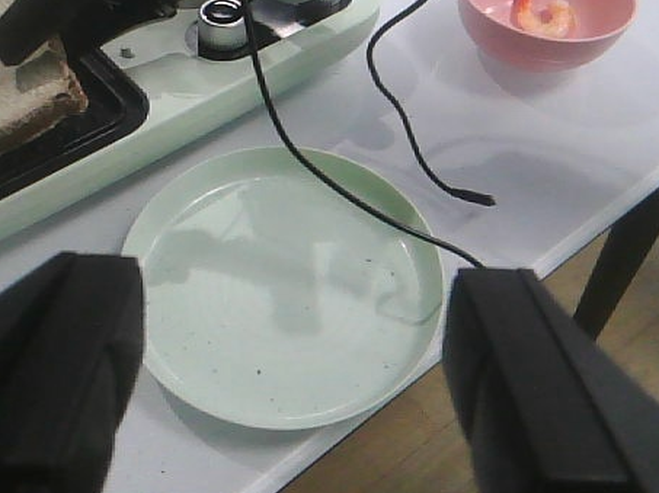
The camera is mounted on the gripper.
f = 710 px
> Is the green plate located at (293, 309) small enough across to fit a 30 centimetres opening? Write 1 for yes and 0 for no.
1
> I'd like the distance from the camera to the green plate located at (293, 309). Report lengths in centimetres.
The green plate located at (293, 309) sits about 40 centimetres away.
